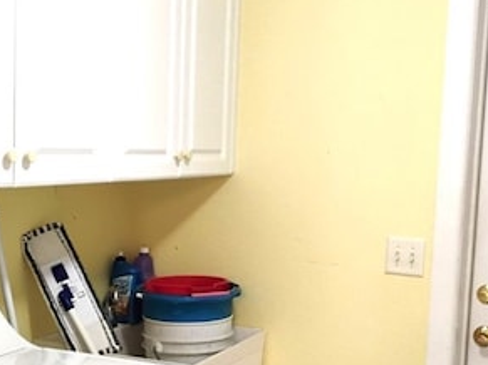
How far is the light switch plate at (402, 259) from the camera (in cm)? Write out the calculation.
Endpoints: (405, 237), (405, 276)
Actual size ≈ 11.5 cm
Size in the image = 276 − 237 = 39 px
Focal length ≈ 880 px
Distance = focal length × actual size / size in the image = 880 × 11.5 / 39 = 259.5 cm
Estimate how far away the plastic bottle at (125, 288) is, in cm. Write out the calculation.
Endpoints: (124, 254), (122, 324)
Actual size ≈ 21.9 cm
Size in the image = √((124 − 122)² + (324 − 254)²) = 70 px
Distance = focal length × actual size / size in the image = 880 × 21.9 / 70 = 275.3 cm
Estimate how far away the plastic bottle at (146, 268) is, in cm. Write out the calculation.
Endpoints: (140, 247), (149, 281)
Actual size ≈ 11.6 cm
Size in the image = √((149 − 140)² + (281 − 247)²) = 35 px
Distance = focal length × actual size / size in the image = 880 × 11.6 / 35 = 291.7 cm
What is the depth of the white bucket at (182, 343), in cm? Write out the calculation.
Endpoints: (143, 341), (231, 340)
Actual size ≈ 25.9 cm
Size in the image = √((231 − 143)² + (341 − 340)²) = 88 px
Distance = focal length × actual size / size in the image = 880 × 25.9 / 88 = 259.0 cm
